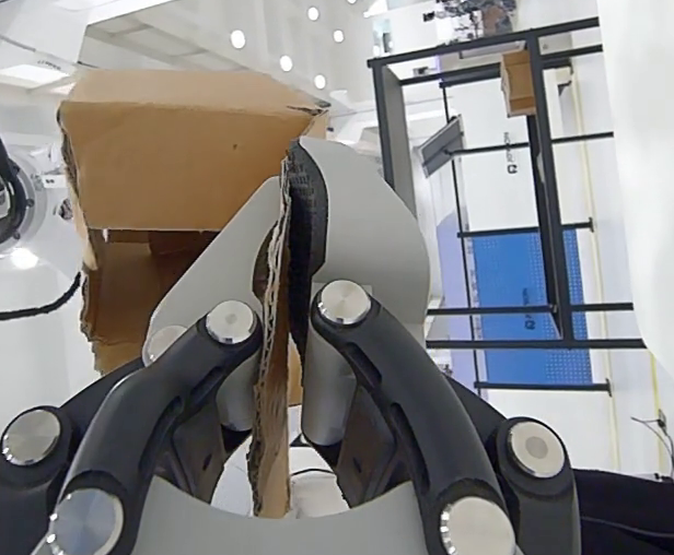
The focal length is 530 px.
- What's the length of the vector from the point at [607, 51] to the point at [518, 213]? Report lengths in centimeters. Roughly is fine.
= 383
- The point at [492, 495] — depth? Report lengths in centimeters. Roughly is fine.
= 7
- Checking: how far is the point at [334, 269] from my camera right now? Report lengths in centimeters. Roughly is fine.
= 10
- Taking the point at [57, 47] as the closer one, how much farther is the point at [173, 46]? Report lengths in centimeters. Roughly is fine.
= 111
